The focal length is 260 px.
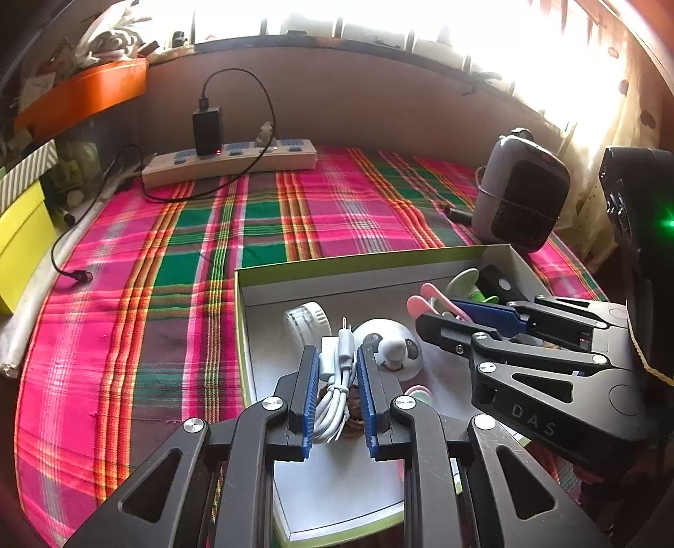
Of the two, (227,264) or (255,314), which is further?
(227,264)

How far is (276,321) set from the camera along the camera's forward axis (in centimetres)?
16.2

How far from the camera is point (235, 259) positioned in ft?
0.64

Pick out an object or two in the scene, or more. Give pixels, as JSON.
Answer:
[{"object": "white cable", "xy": [335, 388]}]

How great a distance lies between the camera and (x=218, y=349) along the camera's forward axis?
0.14m

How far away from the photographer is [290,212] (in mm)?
250

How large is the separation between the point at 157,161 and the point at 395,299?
0.38m

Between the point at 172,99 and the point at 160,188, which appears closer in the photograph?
the point at 160,188

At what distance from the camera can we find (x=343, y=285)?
0.18m

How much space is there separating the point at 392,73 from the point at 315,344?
495 millimetres

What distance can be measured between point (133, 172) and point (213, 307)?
36.2 centimetres

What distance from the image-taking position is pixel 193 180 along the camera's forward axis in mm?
291

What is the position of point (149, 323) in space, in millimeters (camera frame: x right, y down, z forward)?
(-131, 26, 146)

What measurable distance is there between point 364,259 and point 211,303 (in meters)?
0.11

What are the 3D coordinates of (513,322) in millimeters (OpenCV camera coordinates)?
(103, 21, 125)

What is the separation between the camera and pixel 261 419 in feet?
0.23

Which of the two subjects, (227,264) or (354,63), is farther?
(354,63)

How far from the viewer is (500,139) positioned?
0.664 ft
